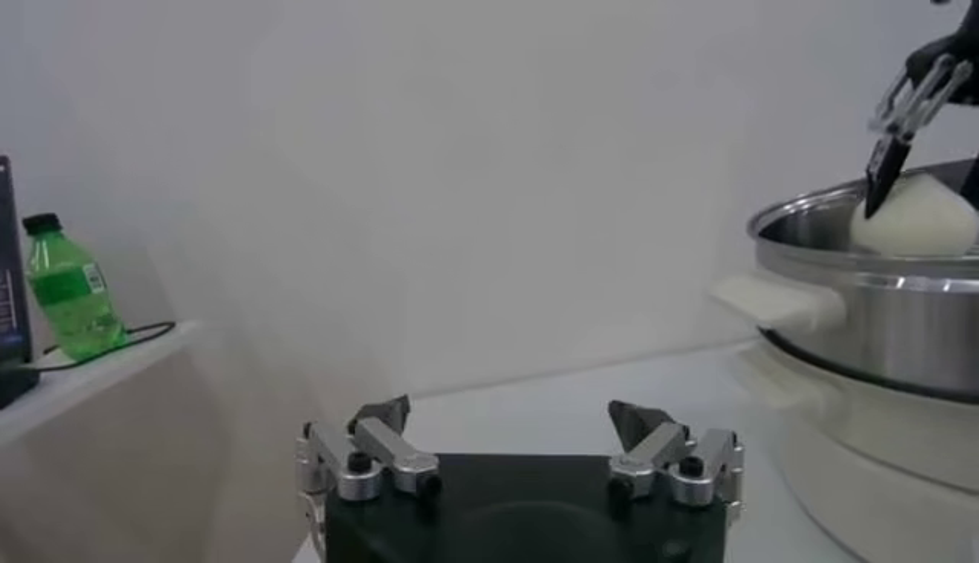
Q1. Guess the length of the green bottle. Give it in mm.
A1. about 173 millimetres

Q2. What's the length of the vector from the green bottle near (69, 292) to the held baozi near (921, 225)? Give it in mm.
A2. about 817 millimetres

